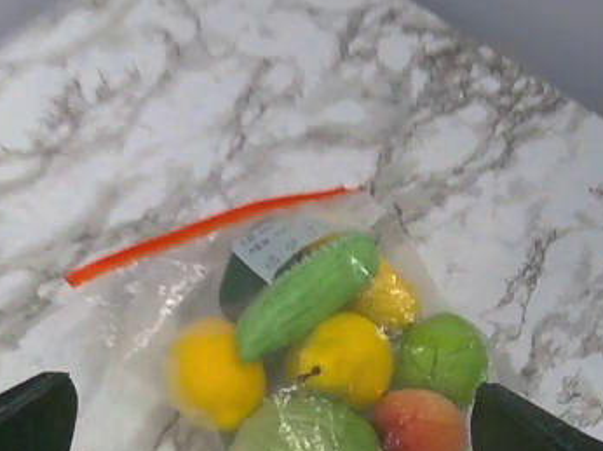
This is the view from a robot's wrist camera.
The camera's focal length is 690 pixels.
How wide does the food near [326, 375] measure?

6.4 cm

